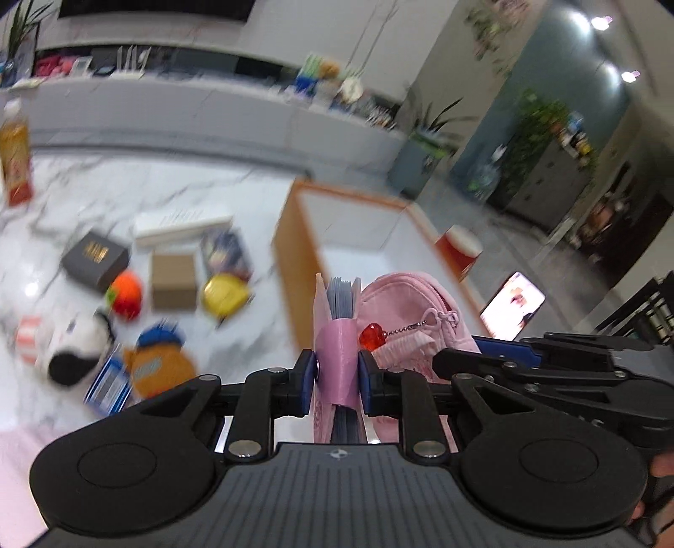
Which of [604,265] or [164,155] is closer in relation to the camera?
[164,155]

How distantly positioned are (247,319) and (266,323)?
24mm

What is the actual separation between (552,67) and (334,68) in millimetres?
1939

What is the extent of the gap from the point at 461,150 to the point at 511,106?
1.996ft

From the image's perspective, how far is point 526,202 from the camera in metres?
2.532

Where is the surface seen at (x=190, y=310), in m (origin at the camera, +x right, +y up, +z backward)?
(-0.178, -0.037, -0.348)

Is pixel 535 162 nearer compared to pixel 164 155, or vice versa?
pixel 164 155

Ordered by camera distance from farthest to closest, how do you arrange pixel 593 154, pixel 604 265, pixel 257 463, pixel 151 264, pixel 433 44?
pixel 604 265 → pixel 593 154 → pixel 433 44 → pixel 151 264 → pixel 257 463

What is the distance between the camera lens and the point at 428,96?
73.76 inches

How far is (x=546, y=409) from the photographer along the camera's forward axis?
0.207 feet

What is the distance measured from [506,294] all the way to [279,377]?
42.0 cm

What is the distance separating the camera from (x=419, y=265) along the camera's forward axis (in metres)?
0.492

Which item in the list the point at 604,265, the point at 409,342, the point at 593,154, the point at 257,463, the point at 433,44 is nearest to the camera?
the point at 257,463

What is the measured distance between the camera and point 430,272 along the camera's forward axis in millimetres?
468

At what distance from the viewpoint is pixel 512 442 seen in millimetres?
54

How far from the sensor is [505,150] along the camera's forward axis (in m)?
2.256

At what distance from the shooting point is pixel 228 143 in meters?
1.569

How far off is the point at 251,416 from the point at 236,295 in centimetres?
31.6

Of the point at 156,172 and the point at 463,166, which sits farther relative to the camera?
the point at 463,166

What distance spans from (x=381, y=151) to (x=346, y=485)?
6.788ft

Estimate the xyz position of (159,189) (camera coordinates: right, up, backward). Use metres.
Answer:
(-0.318, 0.161, -0.478)

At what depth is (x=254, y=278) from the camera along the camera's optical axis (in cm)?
42.8

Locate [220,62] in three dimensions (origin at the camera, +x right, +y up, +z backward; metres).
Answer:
(-0.695, 1.282, -1.425)
